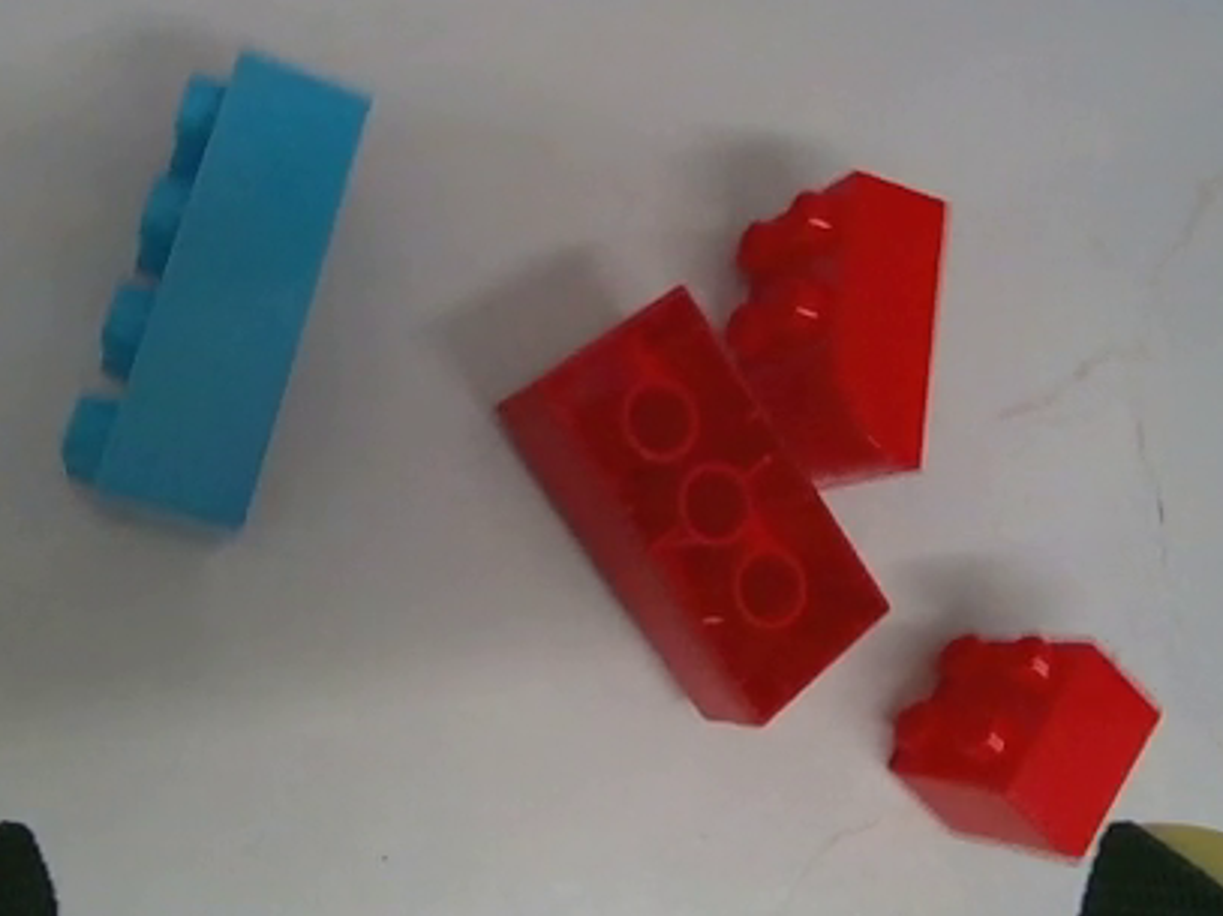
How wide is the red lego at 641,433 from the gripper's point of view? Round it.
4 cm
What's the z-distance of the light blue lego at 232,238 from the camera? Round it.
16 cm
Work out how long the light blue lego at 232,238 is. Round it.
6 cm
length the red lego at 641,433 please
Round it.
6 cm
